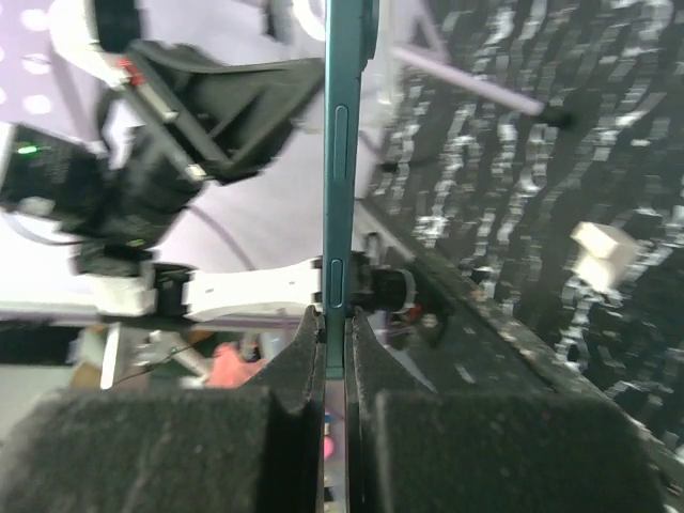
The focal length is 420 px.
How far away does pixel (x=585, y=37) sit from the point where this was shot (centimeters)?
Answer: 40 cm.
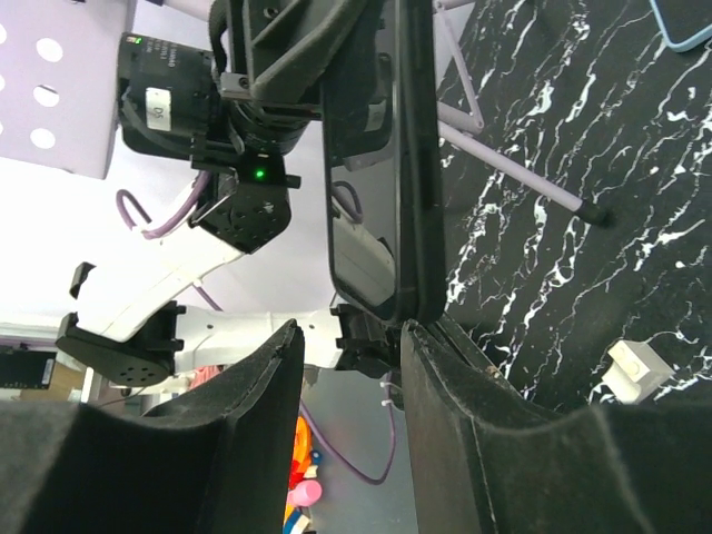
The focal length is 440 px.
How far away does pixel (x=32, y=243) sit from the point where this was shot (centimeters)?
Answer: 66 cm.
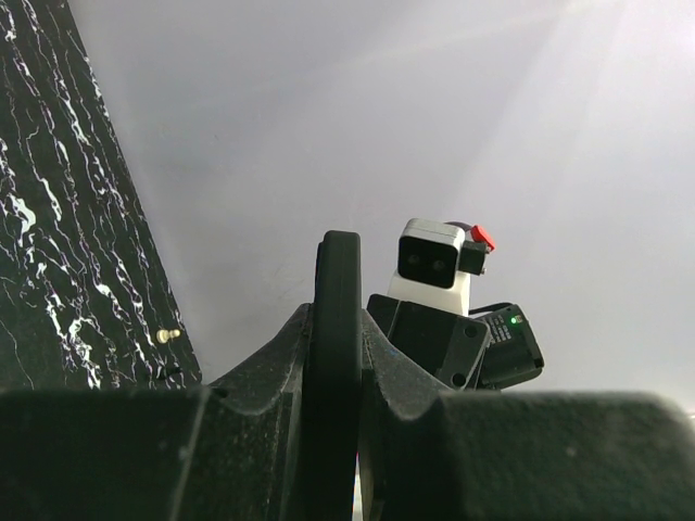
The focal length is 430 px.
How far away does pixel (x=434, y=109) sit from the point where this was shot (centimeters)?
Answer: 67 cm.
